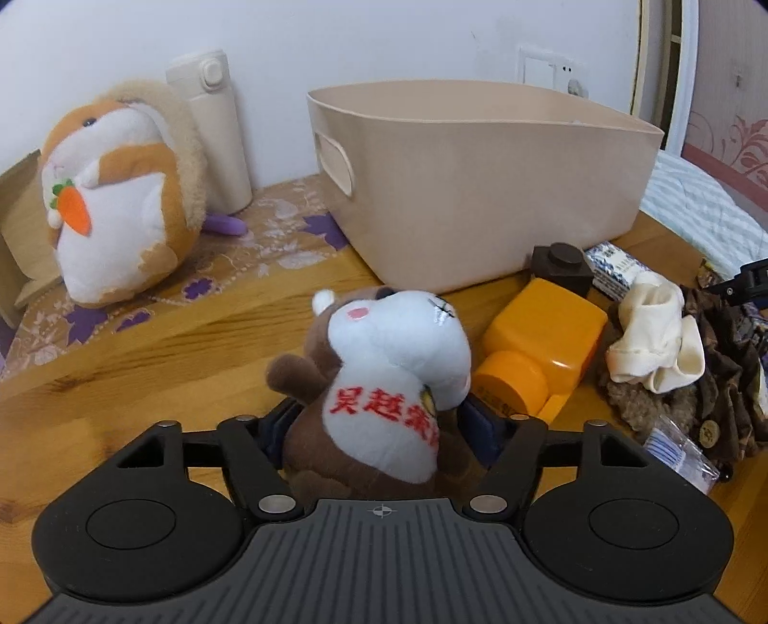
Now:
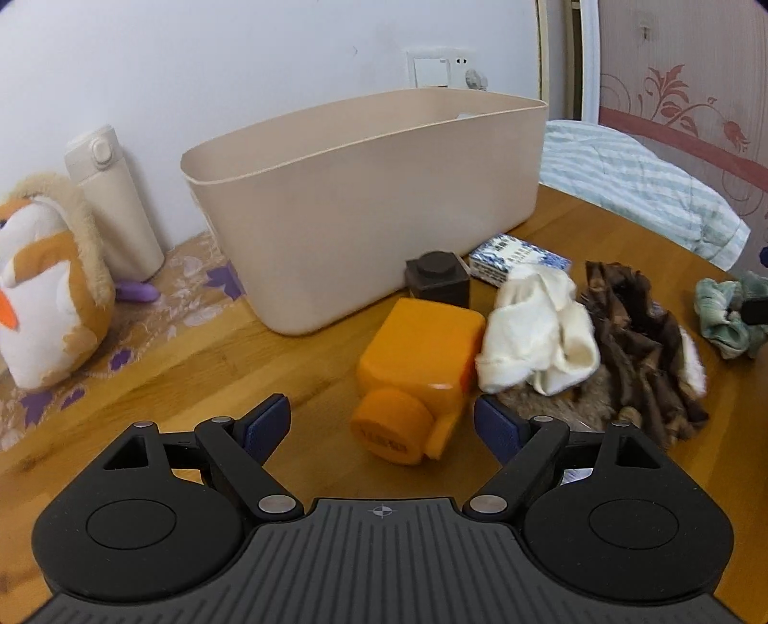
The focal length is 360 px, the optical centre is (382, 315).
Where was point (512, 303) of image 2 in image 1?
[646, 303]
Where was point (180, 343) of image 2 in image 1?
[274, 283]
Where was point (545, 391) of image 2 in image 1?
[657, 390]
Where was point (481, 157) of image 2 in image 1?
[611, 166]
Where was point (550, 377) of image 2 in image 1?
[665, 377]
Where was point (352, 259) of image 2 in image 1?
[491, 232]
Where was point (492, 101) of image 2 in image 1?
[607, 115]
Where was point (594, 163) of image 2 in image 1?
[678, 196]
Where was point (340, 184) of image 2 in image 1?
[505, 156]
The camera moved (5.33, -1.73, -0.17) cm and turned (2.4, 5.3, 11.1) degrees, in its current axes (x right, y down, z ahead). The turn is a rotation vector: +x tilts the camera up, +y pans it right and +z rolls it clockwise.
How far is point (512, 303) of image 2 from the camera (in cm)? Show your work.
Same point in image 1: (646, 303)
Lens distortion: too large to triangulate
Estimated depth ≈ 15.0 cm
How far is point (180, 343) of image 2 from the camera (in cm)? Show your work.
Same point in image 1: (274, 283)
Lens distortion: too large to triangulate
Estimated depth ≈ 24.8 cm
